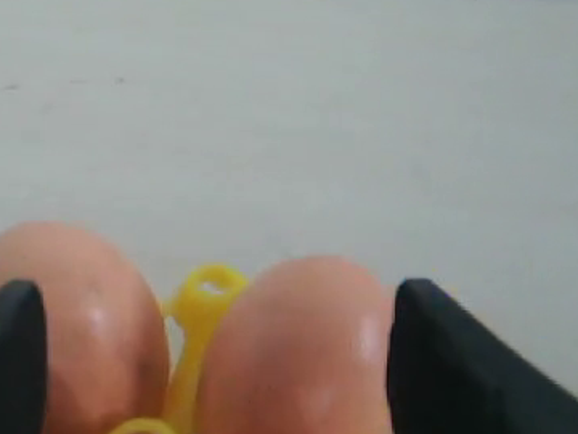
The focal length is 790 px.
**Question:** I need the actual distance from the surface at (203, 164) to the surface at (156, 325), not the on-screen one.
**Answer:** 132 mm.

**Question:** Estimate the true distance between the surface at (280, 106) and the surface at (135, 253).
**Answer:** 101 mm.

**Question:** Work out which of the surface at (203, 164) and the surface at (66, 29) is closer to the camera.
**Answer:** The surface at (203, 164).

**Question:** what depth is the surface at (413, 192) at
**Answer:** 287 mm.

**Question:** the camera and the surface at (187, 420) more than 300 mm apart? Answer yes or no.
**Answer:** No.

